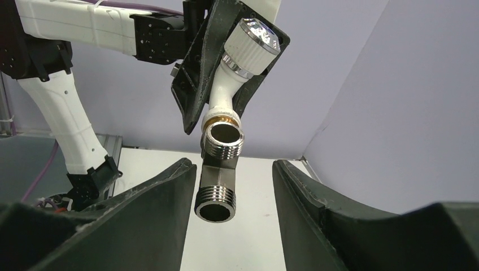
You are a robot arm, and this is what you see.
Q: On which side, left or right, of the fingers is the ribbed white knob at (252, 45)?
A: right
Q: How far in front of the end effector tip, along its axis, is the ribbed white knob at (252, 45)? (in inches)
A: about 3.1in
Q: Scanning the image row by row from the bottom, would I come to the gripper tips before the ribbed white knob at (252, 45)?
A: yes
